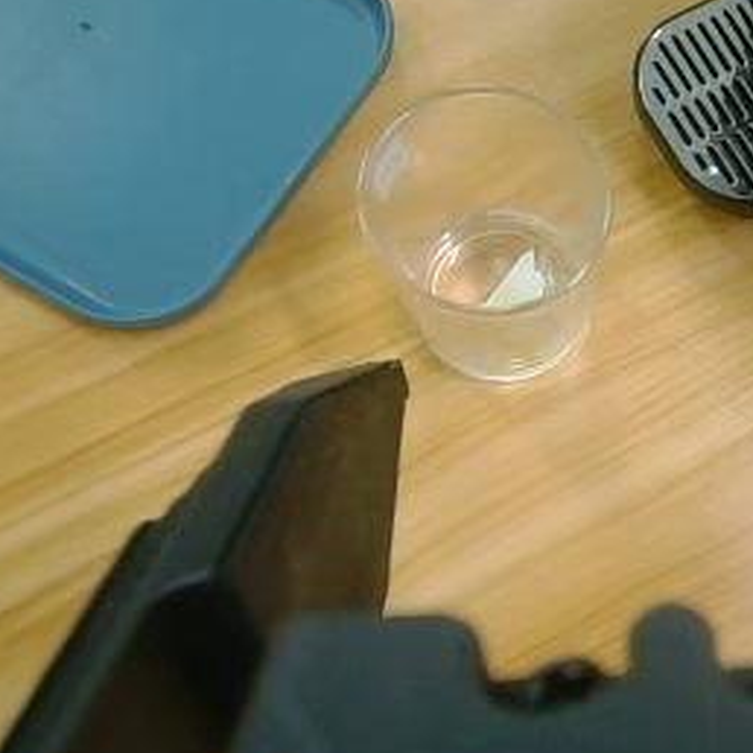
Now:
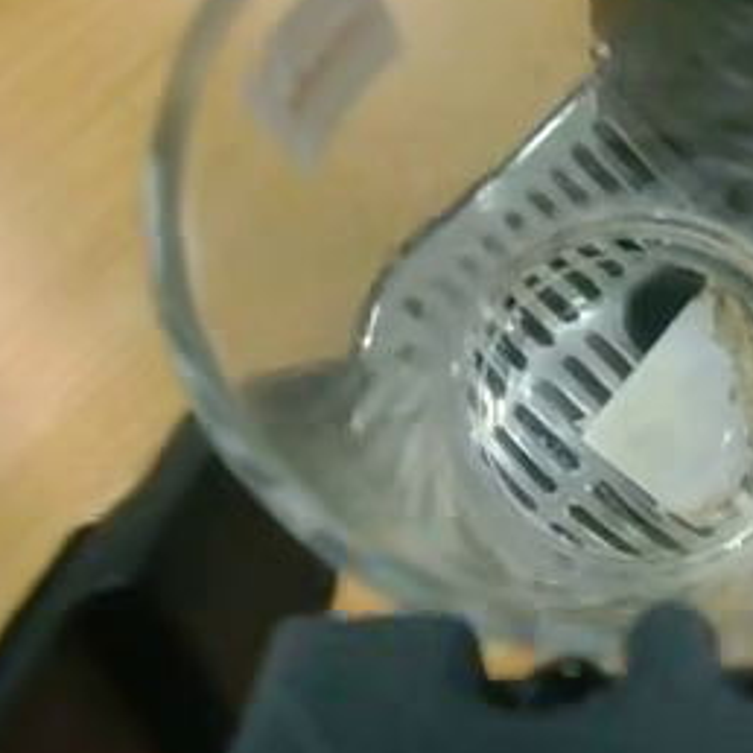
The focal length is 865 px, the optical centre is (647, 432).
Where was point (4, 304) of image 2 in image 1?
[457, 3]
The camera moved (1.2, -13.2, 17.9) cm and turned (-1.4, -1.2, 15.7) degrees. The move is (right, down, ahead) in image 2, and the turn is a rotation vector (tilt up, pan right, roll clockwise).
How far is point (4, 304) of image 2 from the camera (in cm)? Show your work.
Same point in image 1: (457, 3)
Lens distortion: small
With the camera's turn undone = (457, 3) rotated by (1.4, 1.2, -15.7) degrees = (361, 45)
Parallax in x = 361 − 4 = 357 px
Pixels from centre = 361 − 647 = -286 px
Depth = (focal length × move right − pixels from centre × move ahead) / parallax = (865 × 1.2 − (-286) × 17.9) / 357 = (1038 − (-5119.4)) / 357 = 6157.4 / 357 = 17.2 cm
